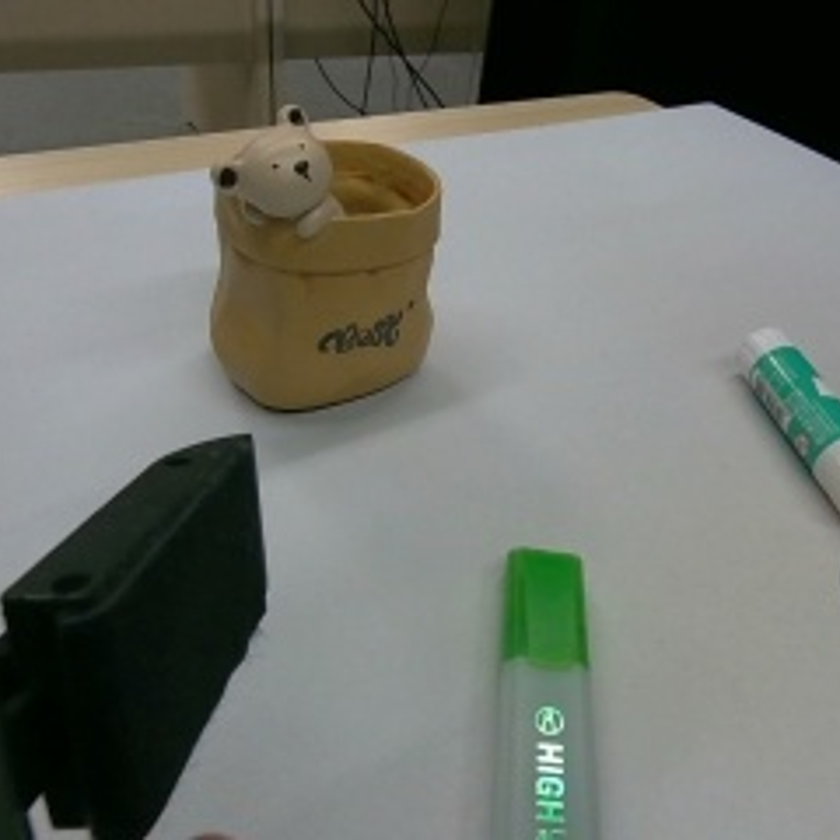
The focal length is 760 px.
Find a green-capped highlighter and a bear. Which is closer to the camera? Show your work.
Green-capped highlighter: at (544, 810), depth ≈ 17.3 cm
Bear: at (271, 176), depth ≈ 22.0 cm
Depths: 17.3 < 22.0
Closer to the camera: green-capped highlighter
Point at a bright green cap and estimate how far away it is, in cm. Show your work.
Position in the image: (544, 638)
Endpoints: (509, 609), (582, 609)
Span in the image = 582 − 509 = 73 px
Actual span ≈ 2.1 cm
Depth = focal length × actual span / span in the image = 760 × 2.1 / 73 = 21.9 cm
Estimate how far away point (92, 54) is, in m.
1.441
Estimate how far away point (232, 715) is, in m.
0.192
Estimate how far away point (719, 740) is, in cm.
20.8
